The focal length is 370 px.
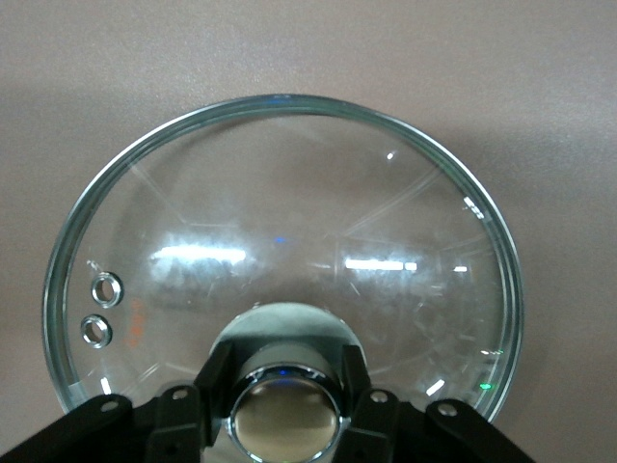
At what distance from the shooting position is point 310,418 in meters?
0.131

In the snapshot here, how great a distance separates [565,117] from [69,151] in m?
0.248

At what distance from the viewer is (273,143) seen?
18.0cm

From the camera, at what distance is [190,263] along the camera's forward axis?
19.7 centimetres

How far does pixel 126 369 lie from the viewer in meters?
0.214

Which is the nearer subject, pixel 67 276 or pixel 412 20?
pixel 412 20

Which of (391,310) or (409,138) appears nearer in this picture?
(409,138)

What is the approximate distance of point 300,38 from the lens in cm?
17.3

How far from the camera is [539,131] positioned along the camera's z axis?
175mm

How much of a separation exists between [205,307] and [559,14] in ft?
0.715

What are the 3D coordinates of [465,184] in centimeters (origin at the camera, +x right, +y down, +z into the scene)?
(7.5, -2.5, 18.3)

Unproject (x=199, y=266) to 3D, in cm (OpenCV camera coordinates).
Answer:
(-5.9, 1.6, 19.7)

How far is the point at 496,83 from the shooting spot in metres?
0.171

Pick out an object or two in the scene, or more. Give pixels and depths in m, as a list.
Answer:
- lid (289,212): 0.188 m

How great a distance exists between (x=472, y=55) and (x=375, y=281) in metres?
0.116

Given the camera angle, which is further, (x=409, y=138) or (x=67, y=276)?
(x=67, y=276)

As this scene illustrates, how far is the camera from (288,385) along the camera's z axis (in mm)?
129

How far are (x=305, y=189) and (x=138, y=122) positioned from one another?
0.092m
